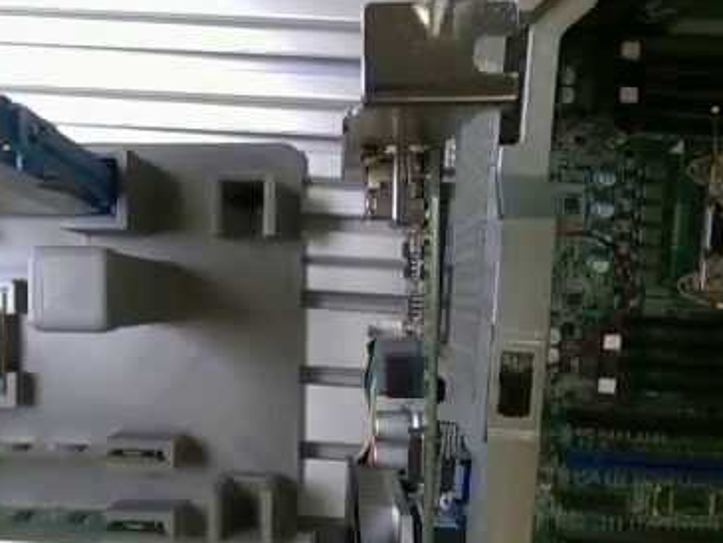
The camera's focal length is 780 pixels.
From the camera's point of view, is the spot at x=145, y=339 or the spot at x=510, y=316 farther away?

I think the spot at x=145, y=339.

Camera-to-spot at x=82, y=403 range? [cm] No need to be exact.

40 centimetres from the camera.

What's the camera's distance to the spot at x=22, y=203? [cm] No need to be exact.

The depth is 36 centimetres.

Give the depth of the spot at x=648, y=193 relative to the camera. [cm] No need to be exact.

Somewhere near 38 centimetres.

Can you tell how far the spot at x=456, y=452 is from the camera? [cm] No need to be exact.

I'd estimate 27 centimetres.

